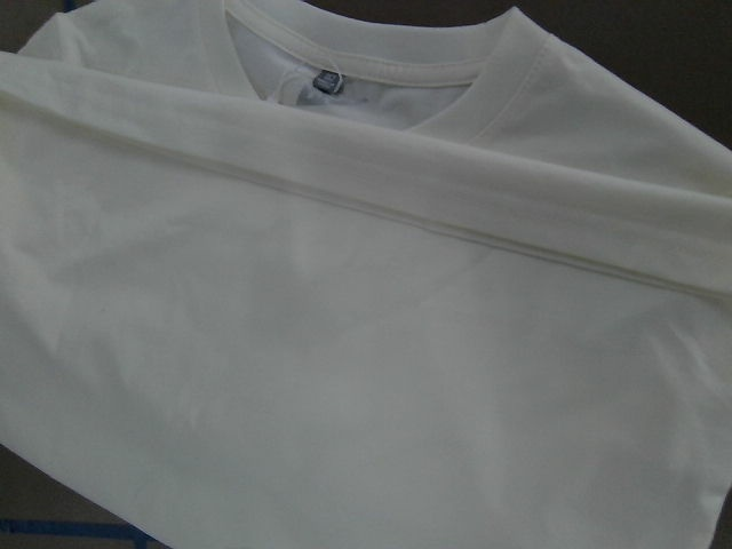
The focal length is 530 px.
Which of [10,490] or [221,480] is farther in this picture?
[10,490]

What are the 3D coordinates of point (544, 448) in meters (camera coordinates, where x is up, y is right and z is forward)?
(-0.085, 0.086, 0.255)

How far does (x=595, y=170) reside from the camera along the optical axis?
245 mm

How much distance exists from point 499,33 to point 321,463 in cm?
23.8

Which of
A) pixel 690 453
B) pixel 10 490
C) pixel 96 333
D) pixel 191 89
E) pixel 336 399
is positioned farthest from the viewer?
pixel 10 490

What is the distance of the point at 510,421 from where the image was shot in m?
0.260

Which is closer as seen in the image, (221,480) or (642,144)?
(642,144)

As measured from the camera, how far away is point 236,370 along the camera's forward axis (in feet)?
1.015

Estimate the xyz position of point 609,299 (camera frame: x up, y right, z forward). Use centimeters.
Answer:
(-1.2, 11.2, 24.4)

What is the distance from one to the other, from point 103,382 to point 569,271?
11.21 inches

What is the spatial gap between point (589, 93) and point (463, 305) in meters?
0.116

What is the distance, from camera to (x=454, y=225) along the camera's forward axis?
0.267 meters

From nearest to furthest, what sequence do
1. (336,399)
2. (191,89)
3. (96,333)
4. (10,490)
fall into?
(336,399), (191,89), (96,333), (10,490)

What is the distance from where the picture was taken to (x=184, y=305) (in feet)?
1.053

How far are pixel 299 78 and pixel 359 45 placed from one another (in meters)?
0.038

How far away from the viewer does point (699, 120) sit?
0.230 meters

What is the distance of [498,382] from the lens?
0.262 meters

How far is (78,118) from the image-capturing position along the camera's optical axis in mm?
344

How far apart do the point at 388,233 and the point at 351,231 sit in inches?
0.81

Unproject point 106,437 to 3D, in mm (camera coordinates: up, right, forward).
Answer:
(-104, -164, 333)

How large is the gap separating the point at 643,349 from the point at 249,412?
0.683ft

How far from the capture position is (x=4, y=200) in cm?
36.6

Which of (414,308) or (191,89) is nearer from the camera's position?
(414,308)
